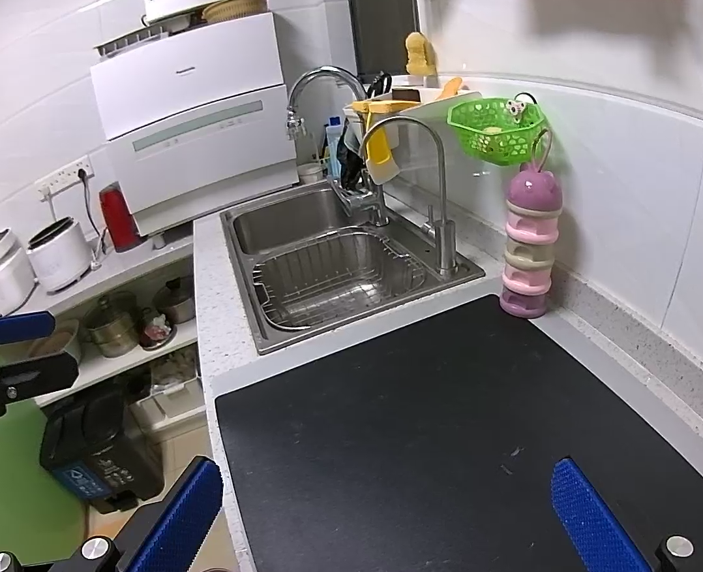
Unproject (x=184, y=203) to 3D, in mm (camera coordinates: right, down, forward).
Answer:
(-519, -271, 1162)

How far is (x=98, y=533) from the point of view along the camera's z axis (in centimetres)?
112.7

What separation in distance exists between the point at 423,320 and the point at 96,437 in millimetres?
1193

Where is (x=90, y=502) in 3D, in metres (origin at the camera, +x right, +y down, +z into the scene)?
(-1.072, 0.791, 1.173)

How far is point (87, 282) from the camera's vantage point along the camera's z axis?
1153mm

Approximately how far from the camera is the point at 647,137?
34.5 cm

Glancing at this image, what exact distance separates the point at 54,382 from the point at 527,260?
53.1 cm

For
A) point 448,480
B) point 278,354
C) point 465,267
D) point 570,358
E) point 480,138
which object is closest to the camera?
point 448,480

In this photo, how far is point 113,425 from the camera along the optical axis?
1.14 metres

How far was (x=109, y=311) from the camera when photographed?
1.37 metres

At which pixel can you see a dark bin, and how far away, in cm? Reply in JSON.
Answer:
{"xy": [101, 450], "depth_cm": 108.7}

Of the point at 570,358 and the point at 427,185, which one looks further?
the point at 427,185

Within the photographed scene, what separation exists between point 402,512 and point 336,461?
9.4cm

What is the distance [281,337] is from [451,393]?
0.28 meters

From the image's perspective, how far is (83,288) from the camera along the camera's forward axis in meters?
1.13

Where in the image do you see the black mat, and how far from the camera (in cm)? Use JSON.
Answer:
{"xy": [450, 463], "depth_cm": 37.0}

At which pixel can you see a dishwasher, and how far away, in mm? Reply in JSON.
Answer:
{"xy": [195, 117], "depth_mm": 1026}

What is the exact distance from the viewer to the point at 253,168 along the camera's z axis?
118.5cm

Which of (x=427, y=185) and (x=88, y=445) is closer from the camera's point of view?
(x=427, y=185)

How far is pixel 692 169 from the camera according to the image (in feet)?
0.99
